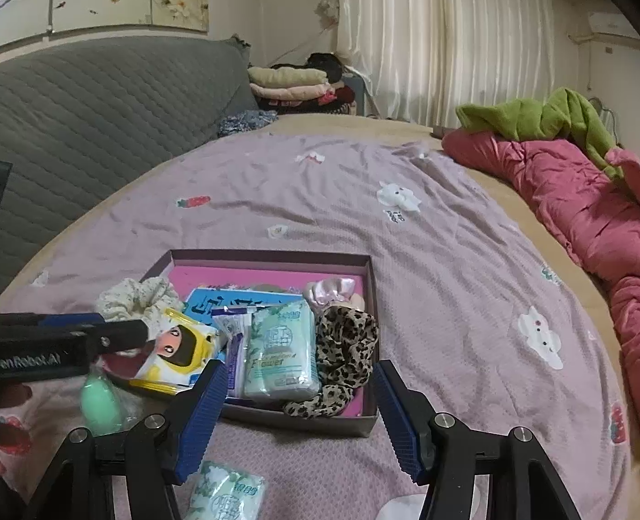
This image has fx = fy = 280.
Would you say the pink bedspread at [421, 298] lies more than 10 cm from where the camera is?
yes
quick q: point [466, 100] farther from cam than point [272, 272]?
yes
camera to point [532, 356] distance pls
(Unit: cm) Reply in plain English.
In camera coordinates, point [532, 356] has a depth of 25.4 cm.
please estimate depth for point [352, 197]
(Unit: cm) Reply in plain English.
The z-distance from the camera to point [352, 197] is 55.7 cm.
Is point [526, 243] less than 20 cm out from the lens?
no
